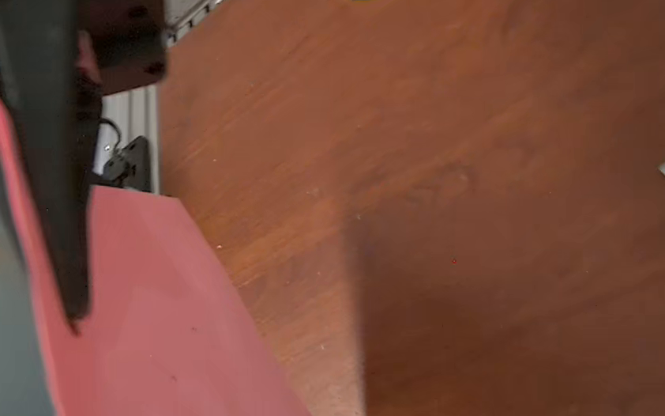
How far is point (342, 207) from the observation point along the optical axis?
38.3 centimetres

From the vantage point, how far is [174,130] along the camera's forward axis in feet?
1.76

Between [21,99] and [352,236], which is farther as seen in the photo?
[352,236]

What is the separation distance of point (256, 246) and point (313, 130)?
97mm

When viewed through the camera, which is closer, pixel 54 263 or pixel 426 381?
pixel 54 263

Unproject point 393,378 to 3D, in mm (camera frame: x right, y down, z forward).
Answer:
(32, 90, 317)

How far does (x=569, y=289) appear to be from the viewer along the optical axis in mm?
289

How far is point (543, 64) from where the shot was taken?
0.34m

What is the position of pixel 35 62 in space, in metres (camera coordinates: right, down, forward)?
(-0.079, -0.036, 0.130)

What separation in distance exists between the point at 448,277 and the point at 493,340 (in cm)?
4.1

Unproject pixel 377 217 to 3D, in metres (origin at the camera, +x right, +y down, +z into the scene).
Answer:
(0.027, 0.005, 0.364)

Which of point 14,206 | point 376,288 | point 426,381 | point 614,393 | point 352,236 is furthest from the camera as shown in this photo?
point 352,236

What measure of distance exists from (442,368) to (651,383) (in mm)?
92

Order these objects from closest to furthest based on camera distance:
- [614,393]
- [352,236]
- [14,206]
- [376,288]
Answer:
[14,206] < [614,393] < [376,288] < [352,236]

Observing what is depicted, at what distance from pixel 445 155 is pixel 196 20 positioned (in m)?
0.42

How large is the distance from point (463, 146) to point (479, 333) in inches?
4.34

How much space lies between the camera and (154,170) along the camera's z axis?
530 millimetres

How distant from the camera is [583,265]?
28.9cm

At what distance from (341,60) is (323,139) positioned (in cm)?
6.9

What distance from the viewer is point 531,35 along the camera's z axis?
0.36 m

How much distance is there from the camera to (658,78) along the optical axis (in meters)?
0.31

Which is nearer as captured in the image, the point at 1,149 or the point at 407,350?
the point at 1,149

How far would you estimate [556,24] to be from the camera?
1.147ft
